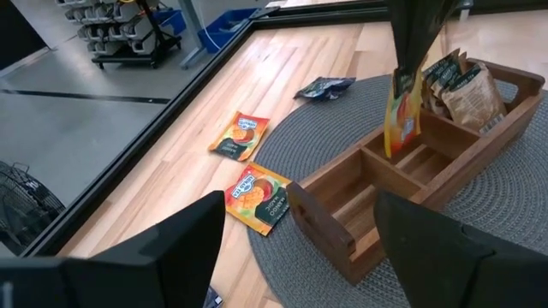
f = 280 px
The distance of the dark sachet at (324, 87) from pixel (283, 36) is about 0.253 m.
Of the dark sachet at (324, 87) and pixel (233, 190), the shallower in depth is pixel (233, 190).
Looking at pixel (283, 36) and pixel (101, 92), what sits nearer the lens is pixel (283, 36).
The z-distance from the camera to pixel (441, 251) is 0.070 m.
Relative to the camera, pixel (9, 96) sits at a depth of 3.057 m.
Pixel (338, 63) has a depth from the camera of 0.463 m.
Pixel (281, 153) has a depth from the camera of 0.340 m.
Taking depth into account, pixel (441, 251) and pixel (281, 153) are 0.274 m apart.
